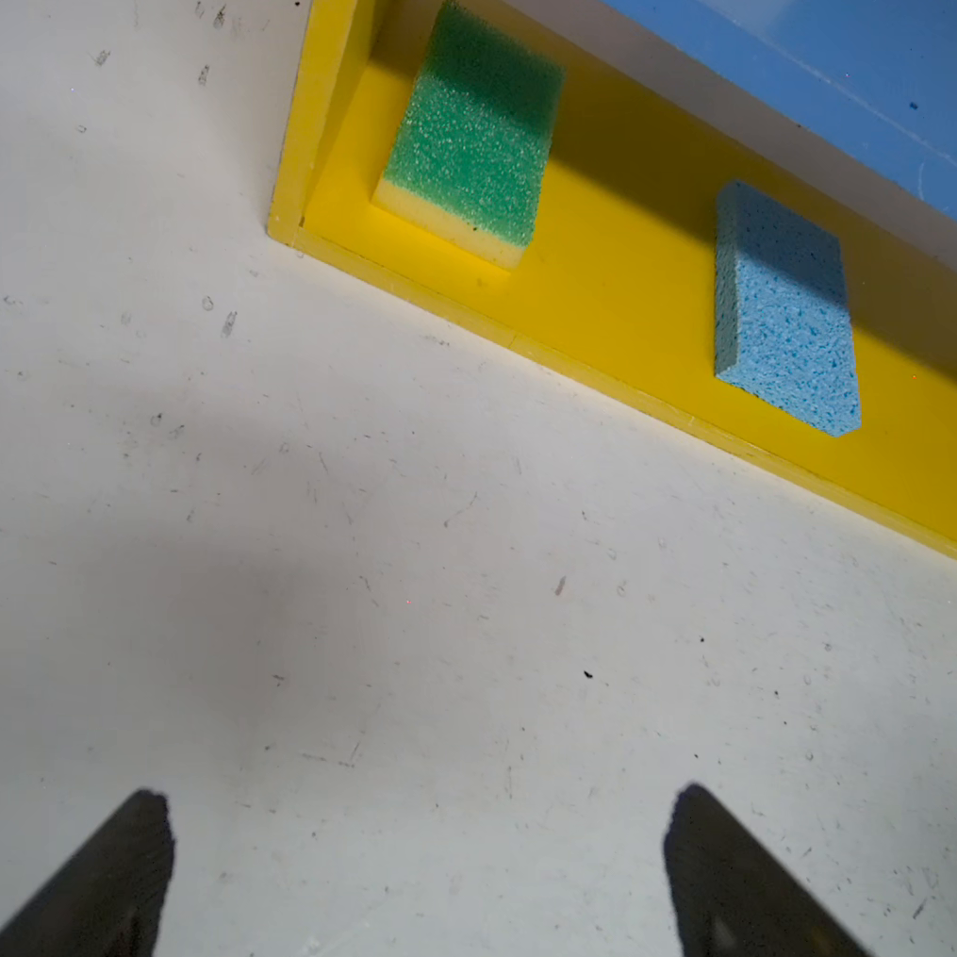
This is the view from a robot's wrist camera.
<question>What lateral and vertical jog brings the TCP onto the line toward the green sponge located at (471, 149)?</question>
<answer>right 2.4 cm / up 7.4 cm</answer>
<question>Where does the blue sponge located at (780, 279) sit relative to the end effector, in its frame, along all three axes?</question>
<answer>right 18.9 cm / up 1.5 cm / forward 26.9 cm</answer>
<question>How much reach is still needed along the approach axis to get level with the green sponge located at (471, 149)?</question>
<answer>~23.6 cm</answer>
